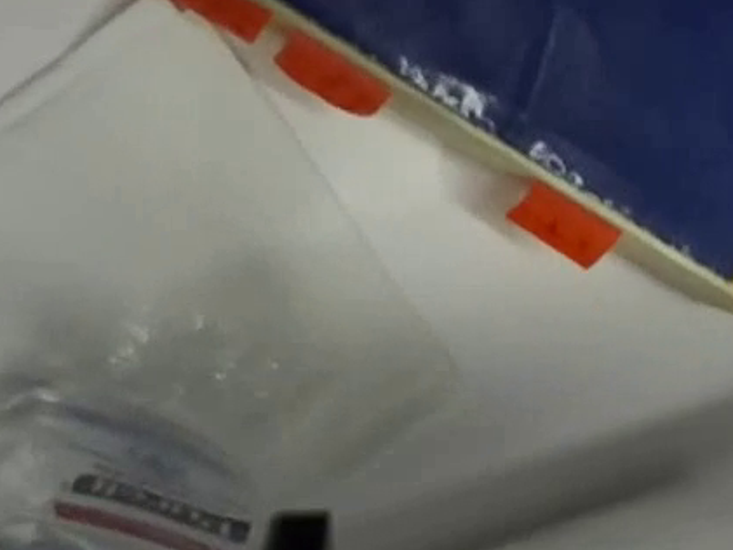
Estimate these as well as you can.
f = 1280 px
<question>From this vantage point, how far off is the thin pale sheet near column 93, row 206?
a. 31.1cm b. 15.8cm c. 4.1cm d. 8.0cm</question>
<answer>a</answer>
<question>hey which is further back, pixel column 202, row 7 or pixel column 664, row 408
a. pixel column 664, row 408 b. pixel column 202, row 7</question>
<answer>a</answer>
<question>How far from the camera would you say pixel column 437, row 72 is?
a. 68.7cm b. 17.9cm c. 43.9cm d. 28.0cm</question>
<answer>d</answer>
<question>Estimate how far from the lens pixel column 302, row 9 is.
a. 16.4cm b. 45.1cm c. 27.2cm</question>
<answer>c</answer>
<question>Pixel column 662, row 364 — depth?
a. 10.7cm b. 34.9cm c. 19.4cm</question>
<answer>b</answer>
<question>Pixel column 255, row 368 — depth?
a. 32.6cm b. 60.1cm</question>
<answer>a</answer>
<question>If I'm looking through this camera, how far away is pixel column 234, row 362?
a. 81.3cm b. 128.6cm c. 51.3cm d. 32.4cm</question>
<answer>d</answer>
<question>Taking depth into account, what's the distance between pixel column 255, row 368 and the thin pale sheet near column 93, row 206?
a. 11.5cm b. 5.6cm</question>
<answer>b</answer>
